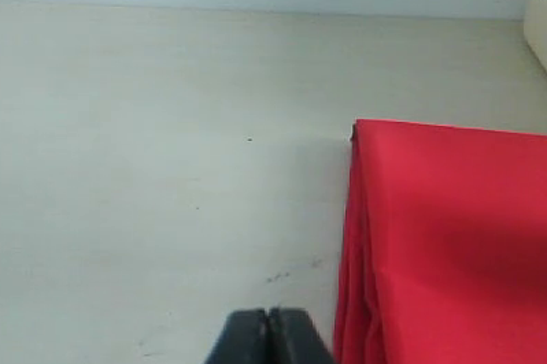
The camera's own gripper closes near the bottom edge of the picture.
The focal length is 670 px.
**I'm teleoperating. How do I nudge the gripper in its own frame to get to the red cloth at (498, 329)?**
4.3in right, 4.2in down and 6.9in forward

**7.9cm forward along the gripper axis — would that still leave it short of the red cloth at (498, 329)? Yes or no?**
yes

